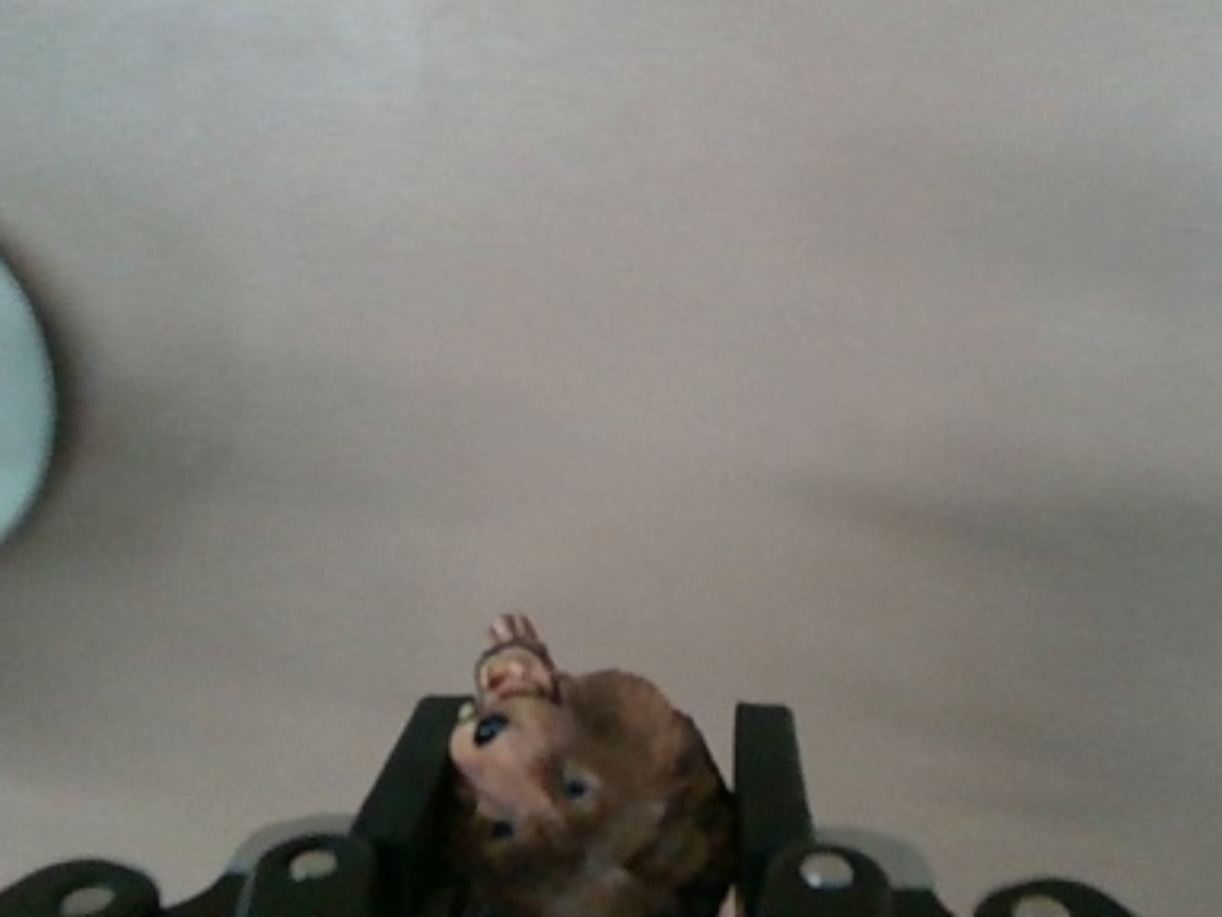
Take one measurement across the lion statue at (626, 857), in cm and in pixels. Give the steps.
Real size ~ 2.9 cm
Endpoints: (461, 869), (734, 850)
Size in pixels = sqrt((734 - 461)**2 + (869 - 850)**2) = 274 px
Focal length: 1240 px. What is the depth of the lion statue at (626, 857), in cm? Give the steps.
Depth = focal length * real size / size in pixels = 1240 * 2.9 / 274 = 13.1 cm
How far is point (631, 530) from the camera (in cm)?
32.3
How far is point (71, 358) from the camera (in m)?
0.330
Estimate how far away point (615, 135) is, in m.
0.303
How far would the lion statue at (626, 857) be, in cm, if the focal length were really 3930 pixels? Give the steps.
Depth = focal length * real size / size in pixels = 3930 * 2.9 / 274 = 41.6 cm
